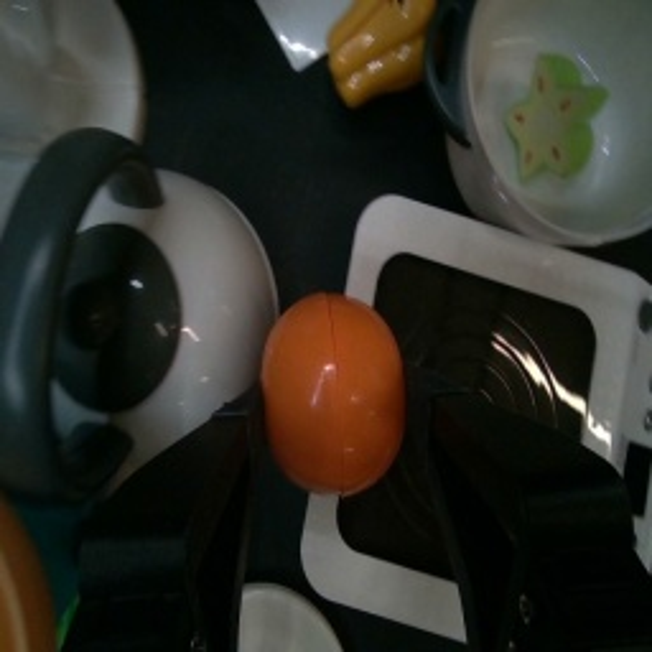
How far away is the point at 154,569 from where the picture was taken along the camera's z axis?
0.069 metres

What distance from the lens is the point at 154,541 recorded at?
0.229 ft

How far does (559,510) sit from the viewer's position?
7.2 centimetres

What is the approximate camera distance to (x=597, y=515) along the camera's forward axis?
0.237ft

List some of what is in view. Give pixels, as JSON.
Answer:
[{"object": "white kettle", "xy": [136, 296]}, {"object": "orange", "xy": [332, 424]}]

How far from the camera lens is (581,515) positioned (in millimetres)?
72

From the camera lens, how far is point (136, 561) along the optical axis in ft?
0.226
